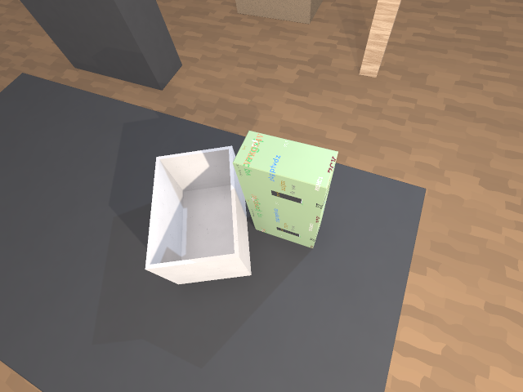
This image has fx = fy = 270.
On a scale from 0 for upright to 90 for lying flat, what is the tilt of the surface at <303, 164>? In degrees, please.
90 deg

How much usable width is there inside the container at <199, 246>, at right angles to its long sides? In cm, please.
10.9 cm

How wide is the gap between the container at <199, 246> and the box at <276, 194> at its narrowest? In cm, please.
1.4 cm

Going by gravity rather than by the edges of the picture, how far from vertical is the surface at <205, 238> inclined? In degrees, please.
90 deg

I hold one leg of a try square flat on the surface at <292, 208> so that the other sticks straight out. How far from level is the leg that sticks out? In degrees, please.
0 deg

